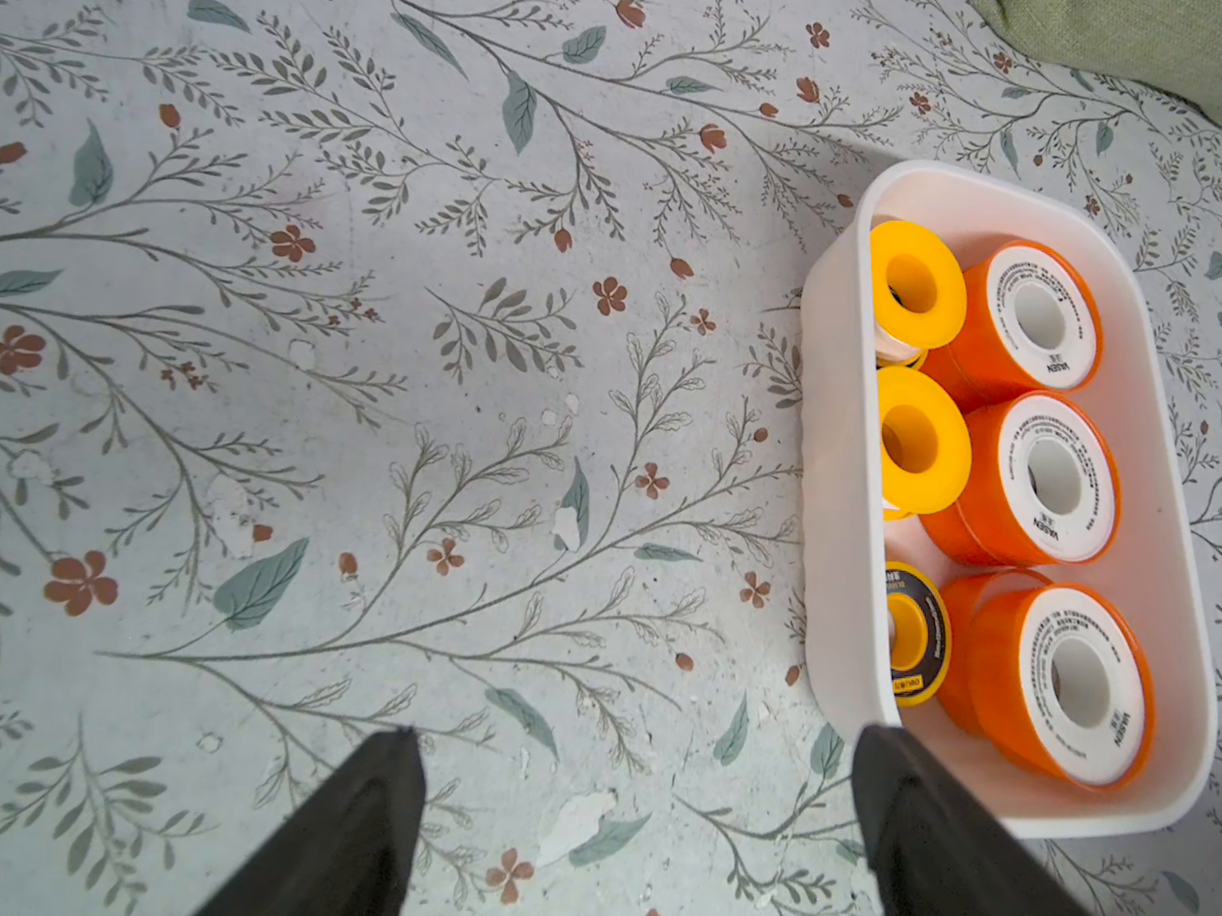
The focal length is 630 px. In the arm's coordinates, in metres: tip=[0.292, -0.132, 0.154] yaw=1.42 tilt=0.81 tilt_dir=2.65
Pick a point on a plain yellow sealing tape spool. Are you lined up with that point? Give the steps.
Plain yellow sealing tape spool: pixel (920, 288)
Spot straight below the gripper: (523, 671)
Error right in the image ≈ 0.169 m
Error up in the image ≈ 0.153 m
Image right, in the arm's axes = (cos(yaw), sin(yaw)) = (cos(1.42), sin(1.42)) = (0.150, 0.989)
Image up, in the arm's axes = (-sin(yaw), cos(yaw)) = (-0.989, 0.150)
Move = error right × image right + error up × image up = 0.169 × (0.150, 0.989) + 0.153 × (-0.989, 0.150) = (-0.126, 0.190) m
Goal = tip + move = (0.292, -0.132) + (-0.126, 0.190) = (0.166, 0.058) m
Distance to move = √((-0.126)² + 0.190²) = 0.228 m
Lined up (within 0.02 m)? 0.228 ≥ 0.02, so no
